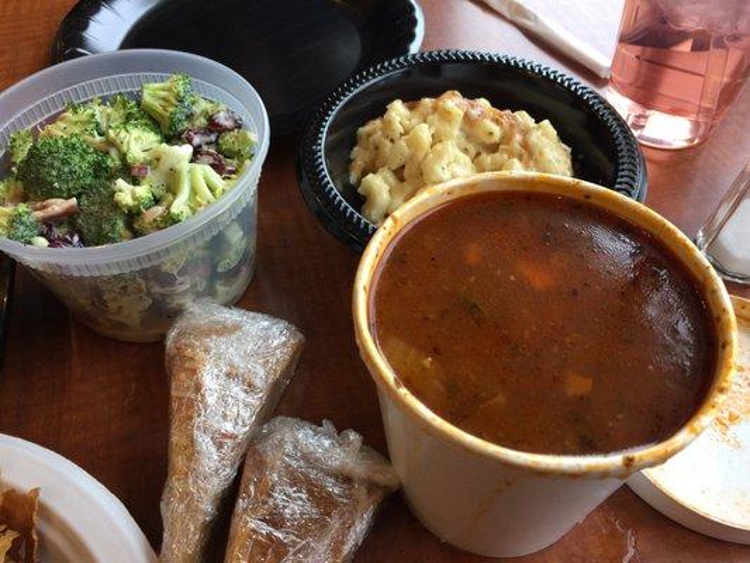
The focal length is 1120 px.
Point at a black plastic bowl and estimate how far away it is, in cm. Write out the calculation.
Pixel: (472, 79)
Endpoints: (303, 138), (615, 113)
Size in the image = √((615 - 303)² + (138 - 113)²) = 313 px
True size ≈ 13.7 cm
Distance = focal length · true size / size in the image = 1120 · 13.7 / 313 = 49.0 cm
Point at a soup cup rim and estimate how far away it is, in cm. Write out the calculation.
Pixel: (546, 459)
Endpoints: (358, 268), (729, 383)
Size in the image = √((729 - 358)² + (383 - 268)²) = 388 px
True size ≈ 12.1 cm
Distance = focal length · true size / size in the image = 1120 · 12.1 / 388 = 34.9 cm
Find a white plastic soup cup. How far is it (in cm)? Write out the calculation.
Pixel: (491, 472)
Endpoints: (455, 545), (615, 193)
Size in the image = √((615 - 455)² + (545 - 193)²) = 387 px
True size ≈ 12.2 cm
Distance = focal length · true size / size in the image = 1120 · 12.2 / 387 = 35.3 cm
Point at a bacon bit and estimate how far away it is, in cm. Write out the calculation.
Pixel: (54, 209)
Endpoints: (31, 214), (78, 206)
Size in the image = √((78 - 31)² + (214 - 206)²) = 48 px
True size ≈ 1.8 cm
Distance = focal length · true size / size in the image = 1120 · 1.8 / 48 = 42.0 cm
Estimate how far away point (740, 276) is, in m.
0.471
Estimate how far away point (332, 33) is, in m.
0.585
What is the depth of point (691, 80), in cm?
51.0
